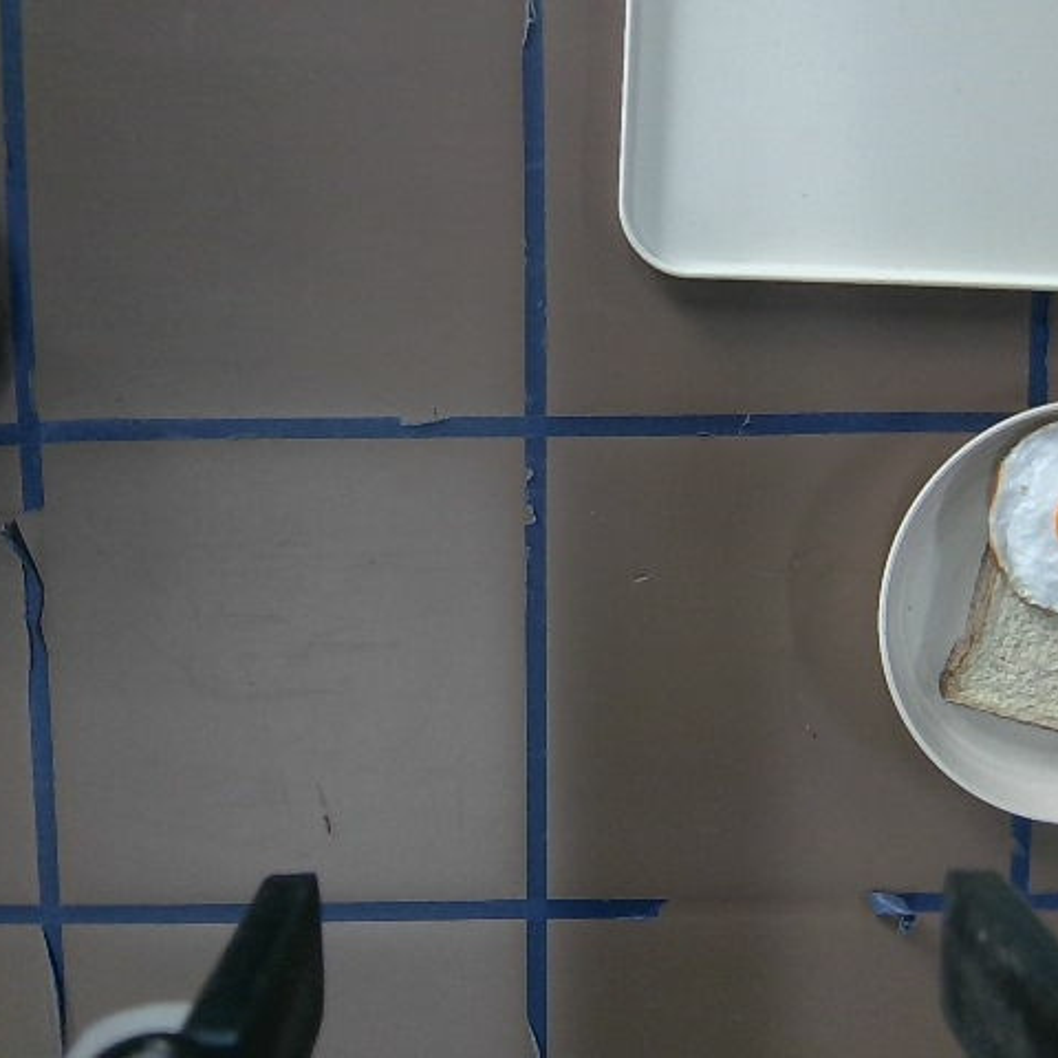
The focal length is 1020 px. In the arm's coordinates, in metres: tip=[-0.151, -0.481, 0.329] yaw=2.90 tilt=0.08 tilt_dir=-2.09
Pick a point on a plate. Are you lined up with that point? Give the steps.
Plate: at (924, 585)
Spot straight below the gripper: (561, 625)
Gap right in the picture ≈ 0.173 m
Gap up in the picture ≈ 0.016 m
Picture right, in the arm's axes = (cos(yaw), sin(yaw)) = (cos(2.90), sin(2.90)) = (-0.971, 0.239)
Picture up, in the arm's axes = (-sin(yaw), cos(yaw)) = (-0.239, -0.971)
Move = gap right · picture right + gap up · picture up = 0.173 · (-0.971, 0.239) + 0.016 · (-0.239, -0.971) = (-0.172, 0.026) m
Goal = tip + move = (-0.151, -0.481) + (-0.172, 0.026) = (-0.323, -0.455) m
Length of the move = √((-0.172)² + 0.026²) = 0.174 m
Lined up (within 0.02 m)? 0.174 ≥ 0.02, so no
